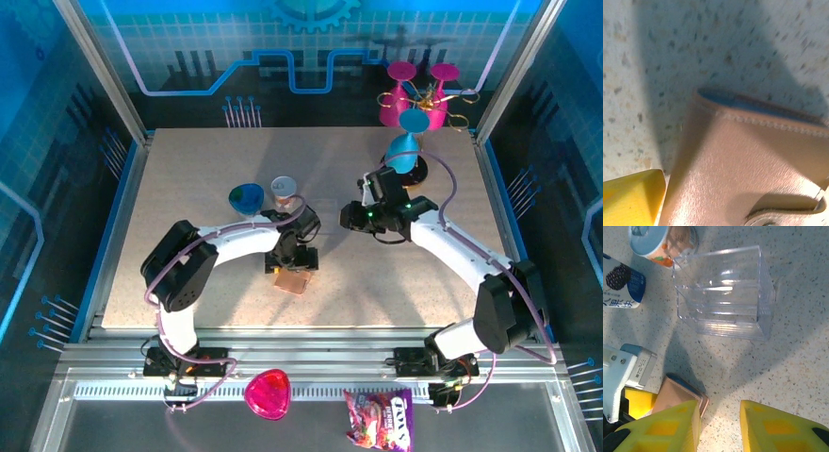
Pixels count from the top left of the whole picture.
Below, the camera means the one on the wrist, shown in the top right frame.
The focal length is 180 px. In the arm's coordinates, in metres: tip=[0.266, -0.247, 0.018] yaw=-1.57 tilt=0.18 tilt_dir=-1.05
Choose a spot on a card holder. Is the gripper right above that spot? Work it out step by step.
Card holder: at (758, 155)
Where the gripper would land: (746, 180)
Error right in the image: about 0.002 m
Error up in the image: about 0.025 m
Image right, in the arm's axes = (cos(yaw), sin(yaw)) = (cos(-1.57), sin(-1.57)) = (0.001, -1.000)
Image up, in the arm's axes = (-sin(yaw), cos(yaw)) = (1.000, 0.001)
Move = error right * image right + error up * image up = 0.002 * (0.001, -1.000) + 0.025 * (1.000, 0.001) = (0.025, -0.002) m
Goal = tip + move = (0.266, -0.247) + (0.025, -0.002) = (0.291, -0.249) m
Distance to move = sqrt(0.025^2 + (-0.002)^2) = 0.025 m
Lined up (within 0.02 m)? 0.025 >= 0.02, so no
